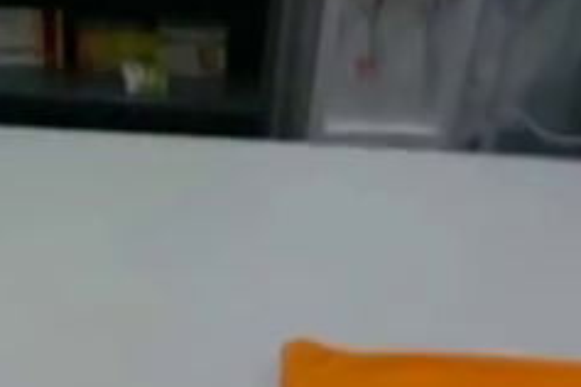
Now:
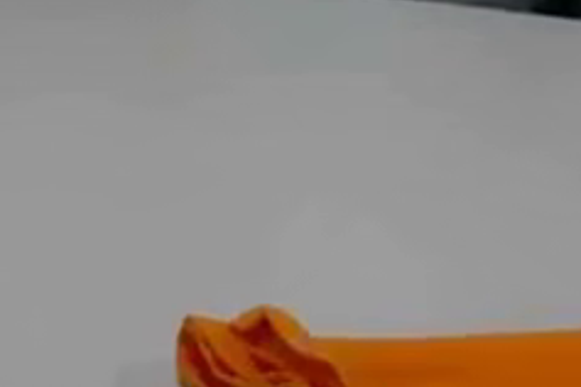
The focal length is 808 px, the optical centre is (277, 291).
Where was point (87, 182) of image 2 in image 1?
out of view
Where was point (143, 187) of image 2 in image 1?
out of view
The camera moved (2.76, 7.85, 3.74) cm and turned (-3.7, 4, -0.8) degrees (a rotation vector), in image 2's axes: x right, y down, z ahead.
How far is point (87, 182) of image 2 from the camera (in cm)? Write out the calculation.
Match in image 1: out of view, so can't triangulate
Depth by eye: about 36.7 cm
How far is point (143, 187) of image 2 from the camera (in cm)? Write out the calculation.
Match in image 1: out of view, so can't triangulate
Depth by eye: about 37.0 cm
